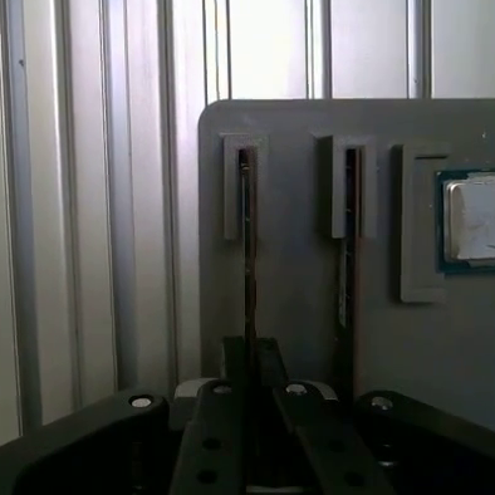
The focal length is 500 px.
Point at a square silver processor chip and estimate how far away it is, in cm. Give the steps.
Position in the image: (486, 206)
Endpoints: (488, 174), (488, 263)
Apparent size = 263 - 174 = 89 px
True size ~ 3.2 cm
Distance from the camera = focal length * true size / apparent size = 500 * 3.2 / 89 = 18.0 cm
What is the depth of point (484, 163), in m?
0.187
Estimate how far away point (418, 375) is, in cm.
19.3
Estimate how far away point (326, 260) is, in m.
0.190
